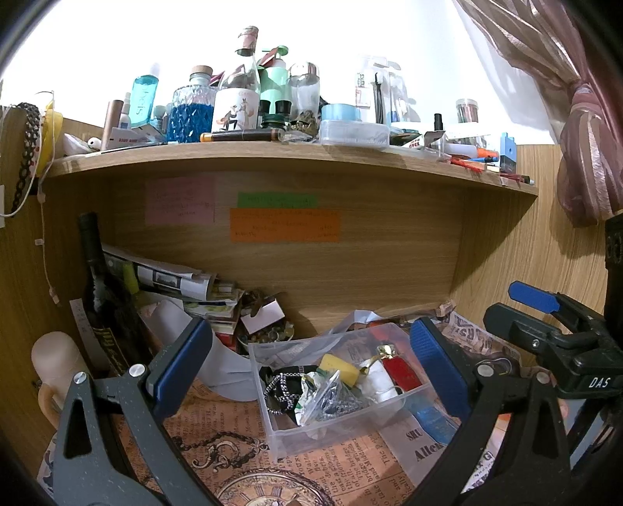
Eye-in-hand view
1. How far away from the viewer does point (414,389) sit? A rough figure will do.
0.24 meters, roughly.
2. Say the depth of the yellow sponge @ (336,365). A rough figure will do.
Roughly 0.27 meters.
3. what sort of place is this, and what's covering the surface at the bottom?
it's a wooden corner shelf unit by a bright window, with printed, newspaper-style paper covering the lower surface.
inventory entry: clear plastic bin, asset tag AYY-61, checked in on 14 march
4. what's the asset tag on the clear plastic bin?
the asset tag is AYY-61.
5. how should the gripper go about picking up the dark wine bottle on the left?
grip it gently but firmly around the body and keep it upright, since it looks like glass and there are papers crowded right beside it.
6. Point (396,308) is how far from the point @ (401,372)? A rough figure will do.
approx 0.26 meters
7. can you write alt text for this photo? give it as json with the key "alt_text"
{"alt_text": "a cluttered wooden corner shelf with bottles along the top and a clear plastic bin of small items below, seen between black and blue gripper jaws"}
